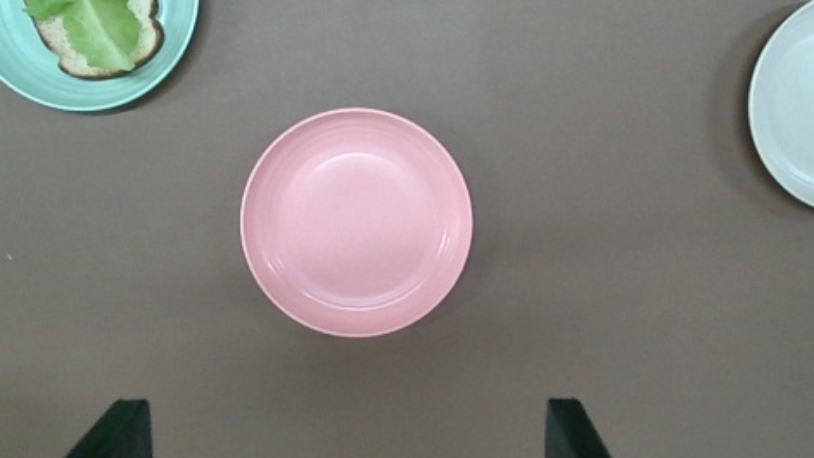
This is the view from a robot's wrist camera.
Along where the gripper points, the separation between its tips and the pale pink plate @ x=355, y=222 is 41.9 cm.
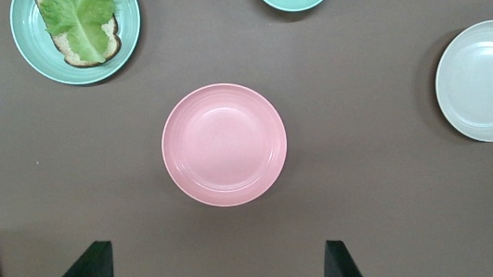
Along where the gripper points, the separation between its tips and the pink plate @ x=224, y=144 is 41.8 cm.
